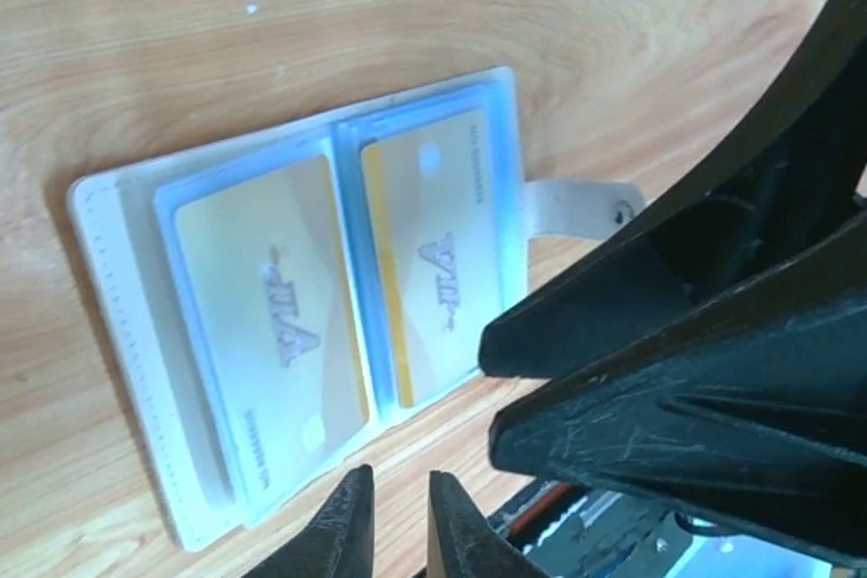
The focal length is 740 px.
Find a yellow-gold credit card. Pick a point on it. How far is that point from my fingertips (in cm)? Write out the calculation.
Where the fingertips would meet: at (399, 484), depth: about 14.9 cm
Yellow-gold credit card: at (426, 166), depth: about 22.4 cm
Forward = object depth - fingertip depth = 22.4 - 14.9 = 7.5 cm
Right of the fingertips: about 0.7 cm
Down from the fingertips: about -8.7 cm
Straight-line distance = sqrt(forward^2 + right^2 + down^2) = sqrt(7.5^2 + 0.7^2 + (-8.7)^2) = 11.5 cm
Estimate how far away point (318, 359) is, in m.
0.217
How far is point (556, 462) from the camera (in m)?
0.153
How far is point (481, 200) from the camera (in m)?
0.245
